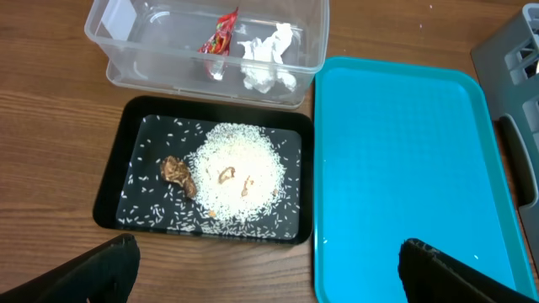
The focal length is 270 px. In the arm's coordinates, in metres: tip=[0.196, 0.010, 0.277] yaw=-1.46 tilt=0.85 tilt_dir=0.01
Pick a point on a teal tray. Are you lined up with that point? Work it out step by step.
Teal tray: pixel (410, 183)
Going straight down, the gripper lands at: (245, 259)
Error right in the image ≈ 0.247 m
Error up in the image ≈ 0.109 m
Image right, in the arm's axes = (cos(yaw), sin(yaw)) = (cos(-1.46), sin(-1.46)) = (0.111, -0.994)
Image up, in the arm's axes = (-sin(yaw), cos(yaw)) = (0.994, 0.111)
Move = error right · image right + error up · image up = 0.247 · (0.111, -0.994) + 0.109 · (0.994, 0.111) = (0.136, -0.233) m
Target = tip + move = (0.196, 0.010) + (0.136, -0.233) = (0.332, -0.223) m
Distance to move = √(0.136² + (-0.233)²) = 0.270 m
Lined up (within 0.02 m)? 0.270 ≥ 0.02, so no
